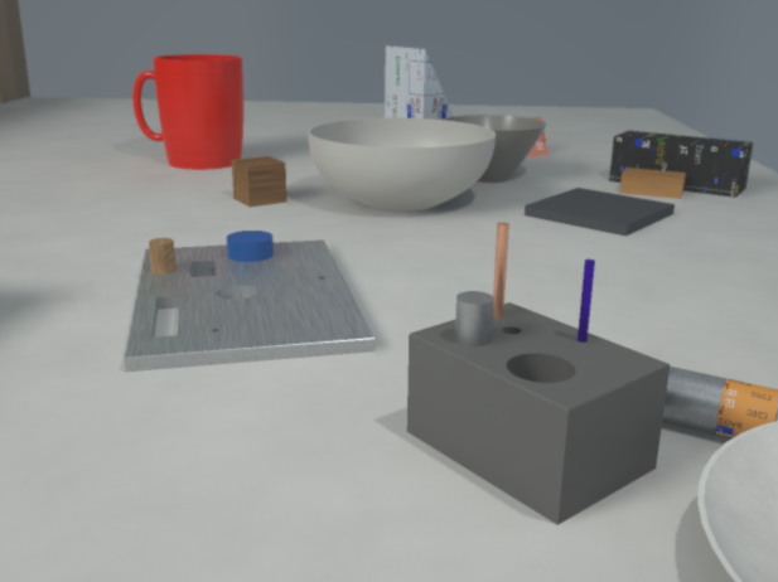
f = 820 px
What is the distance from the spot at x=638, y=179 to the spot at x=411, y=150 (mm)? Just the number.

273

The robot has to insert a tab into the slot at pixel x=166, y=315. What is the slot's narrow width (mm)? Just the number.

14

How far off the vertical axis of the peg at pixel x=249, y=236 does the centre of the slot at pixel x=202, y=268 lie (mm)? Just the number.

43

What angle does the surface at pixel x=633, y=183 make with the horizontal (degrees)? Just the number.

90

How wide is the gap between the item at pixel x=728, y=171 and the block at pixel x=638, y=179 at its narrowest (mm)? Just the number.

5

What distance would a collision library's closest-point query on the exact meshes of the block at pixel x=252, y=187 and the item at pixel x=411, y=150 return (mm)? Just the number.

26

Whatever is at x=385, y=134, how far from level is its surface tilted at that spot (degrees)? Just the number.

79

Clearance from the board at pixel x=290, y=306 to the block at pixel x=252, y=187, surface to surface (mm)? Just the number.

146

